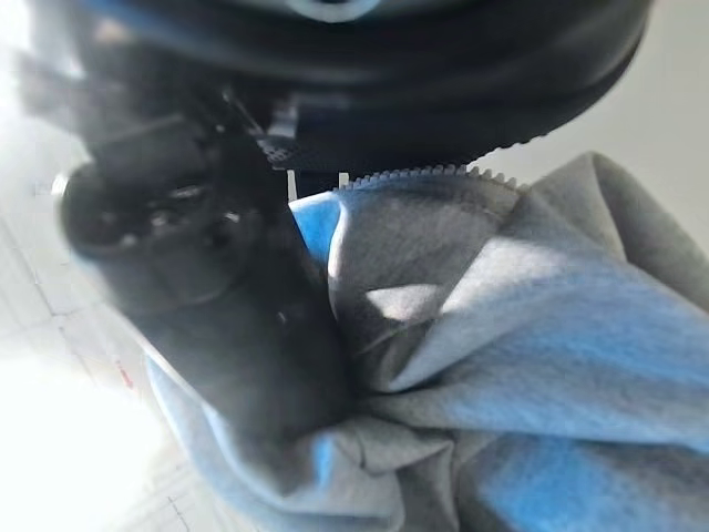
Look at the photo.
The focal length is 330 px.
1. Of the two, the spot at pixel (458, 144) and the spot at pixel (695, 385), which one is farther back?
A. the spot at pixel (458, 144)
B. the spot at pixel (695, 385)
A
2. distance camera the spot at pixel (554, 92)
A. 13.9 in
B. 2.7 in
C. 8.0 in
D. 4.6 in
B
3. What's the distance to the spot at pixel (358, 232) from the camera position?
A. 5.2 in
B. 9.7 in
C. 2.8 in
C
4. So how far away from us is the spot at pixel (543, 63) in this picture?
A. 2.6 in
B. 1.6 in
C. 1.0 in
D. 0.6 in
A
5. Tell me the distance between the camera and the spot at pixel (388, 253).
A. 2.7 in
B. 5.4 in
A
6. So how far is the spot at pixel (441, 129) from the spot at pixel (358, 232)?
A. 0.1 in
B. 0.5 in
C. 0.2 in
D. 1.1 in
D
